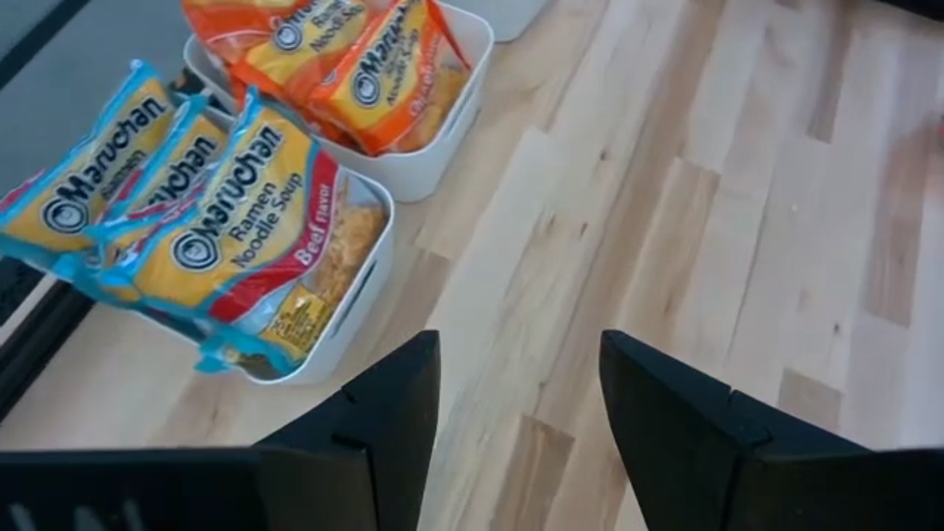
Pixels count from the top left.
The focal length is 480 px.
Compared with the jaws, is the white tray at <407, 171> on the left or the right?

Left

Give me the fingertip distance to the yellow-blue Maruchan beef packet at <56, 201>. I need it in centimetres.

29.7 centimetres

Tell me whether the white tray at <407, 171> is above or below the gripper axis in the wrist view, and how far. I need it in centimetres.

Up by 0.4 centimetres

